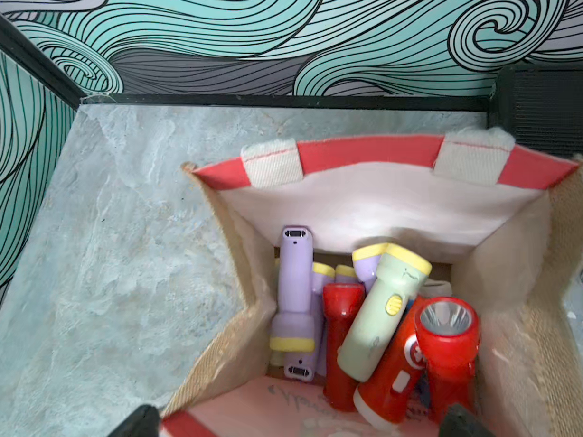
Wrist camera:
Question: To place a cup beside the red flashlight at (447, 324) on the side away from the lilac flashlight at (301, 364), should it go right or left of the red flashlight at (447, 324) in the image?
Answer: right

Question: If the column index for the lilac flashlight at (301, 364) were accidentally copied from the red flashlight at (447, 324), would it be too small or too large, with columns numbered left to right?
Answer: too large

